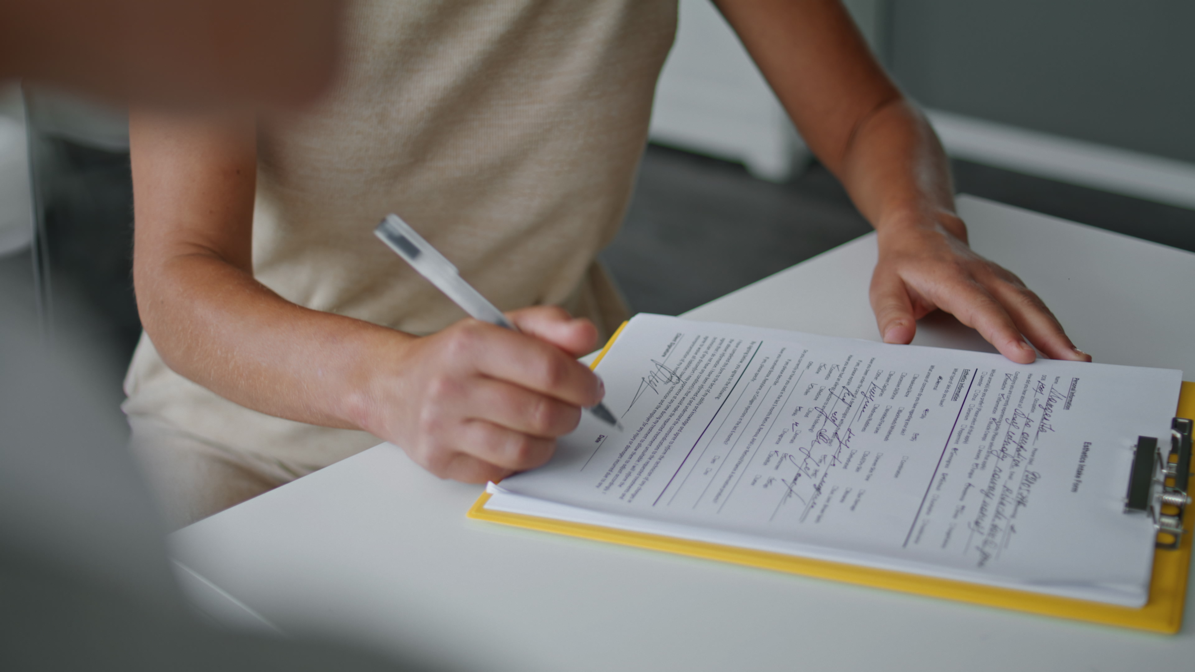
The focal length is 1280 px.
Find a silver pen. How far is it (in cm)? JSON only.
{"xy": [451, 281], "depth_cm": 54.3}
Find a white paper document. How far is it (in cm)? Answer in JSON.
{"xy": [864, 458], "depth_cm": 55.5}
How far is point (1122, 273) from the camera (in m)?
0.738
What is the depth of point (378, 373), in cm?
58.1
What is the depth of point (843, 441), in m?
0.568
